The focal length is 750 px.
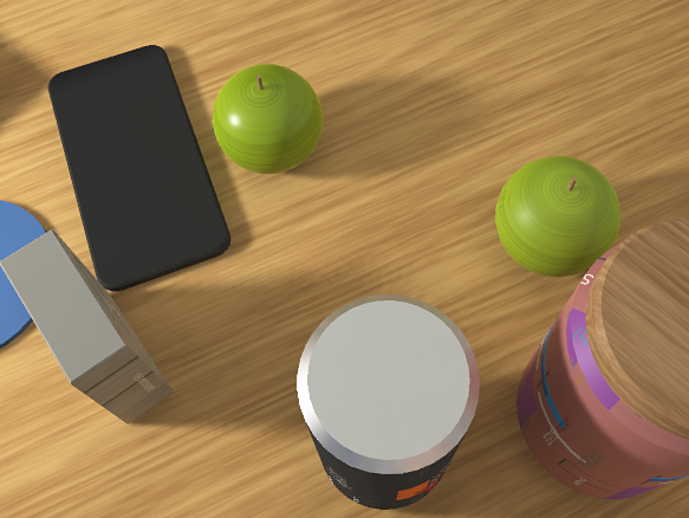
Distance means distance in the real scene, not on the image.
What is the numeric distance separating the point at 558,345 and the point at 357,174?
0.624ft

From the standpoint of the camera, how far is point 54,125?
46.6 centimetres

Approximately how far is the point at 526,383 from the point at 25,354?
26.2 cm

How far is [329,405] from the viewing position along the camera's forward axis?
0.264m

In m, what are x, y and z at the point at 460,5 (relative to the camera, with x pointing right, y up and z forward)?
(0.078, 0.170, 0.494)

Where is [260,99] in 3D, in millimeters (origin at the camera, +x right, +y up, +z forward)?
(-45, 85, 398)

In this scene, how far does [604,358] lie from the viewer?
0.820ft

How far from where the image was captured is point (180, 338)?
15.96 inches

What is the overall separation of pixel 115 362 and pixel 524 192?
211mm

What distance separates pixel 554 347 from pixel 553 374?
0.038 ft

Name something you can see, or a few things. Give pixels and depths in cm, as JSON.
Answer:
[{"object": "can", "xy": [388, 397], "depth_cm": 26.5}, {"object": "jar", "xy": [673, 360], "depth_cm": 24.4}, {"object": "box", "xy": [85, 328], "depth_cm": 32.4}]

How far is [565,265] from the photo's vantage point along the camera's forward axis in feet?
1.231

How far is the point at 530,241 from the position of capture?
37.3 cm

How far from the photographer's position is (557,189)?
1.206ft

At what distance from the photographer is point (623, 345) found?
0.247 m
